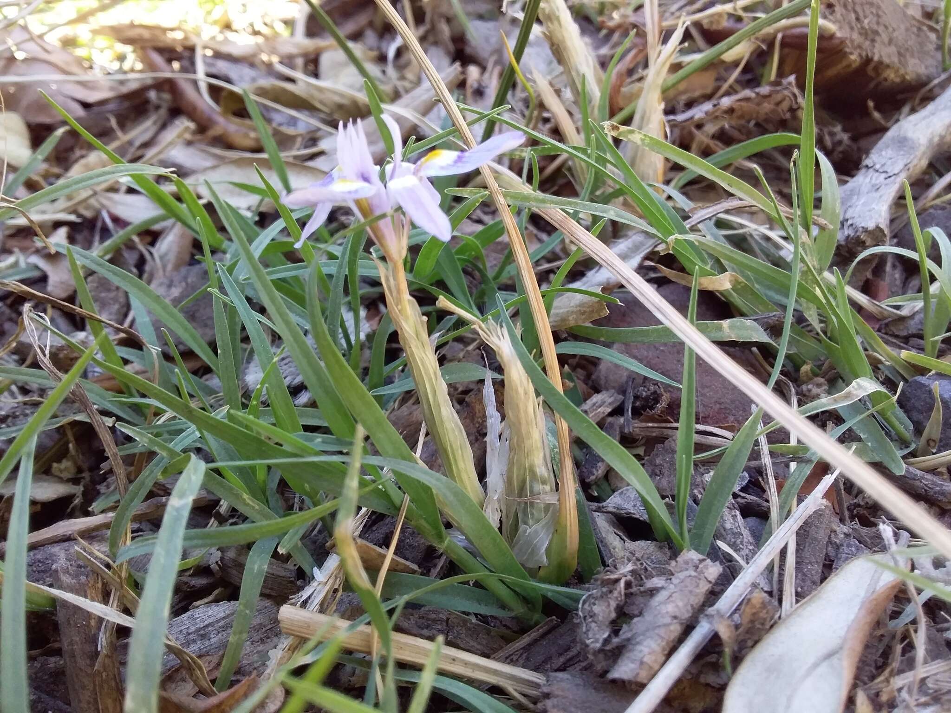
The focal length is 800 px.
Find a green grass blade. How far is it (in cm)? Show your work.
Location: (687, 422)
Edges: (684, 540), (695, 272)
Size in pixels = √((695 - 684)² + (540 - 272)²) = 268 px
Actual size ≈ 3.5 cm
Distance = focal length × actual size / size in pixels = 800 × 3.5 / 268 = 10.4 cm
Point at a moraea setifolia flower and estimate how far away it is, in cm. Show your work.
Location: (399, 183)
Edges: (286, 204), (520, 145)
Size in pixels = √((520 - 286)² + (204 - 145)²) = 241 px
Actual size ≈ 3.0 cm
Distance = focal length × actual size / size in pixels = 800 × 3.0 / 241 = 10.0 cm
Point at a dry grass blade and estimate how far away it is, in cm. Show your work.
Location: (411, 650)
Edges: (278, 616), (540, 684)
Size in pixels = √((540 - 278)² + (684 - 616)²) = 271 px
Actual size ≈ 3.5 cm
Distance = focal length × actual size / size in pixels = 800 × 3.5 / 271 = 10.3 cm
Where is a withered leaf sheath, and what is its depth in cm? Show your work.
Location: (523, 456)
Edges: (497, 324), (542, 566)
Size in pixels = √((542 - 497)² + (566 - 324)²) = 246 px
Actual size ≈ 3.3 cm
Distance = focal length × actual size / size in pixels = 800 × 3.3 / 246 = 10.7 cm
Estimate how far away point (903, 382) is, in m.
0.13
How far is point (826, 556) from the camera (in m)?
0.11
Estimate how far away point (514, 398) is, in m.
0.10
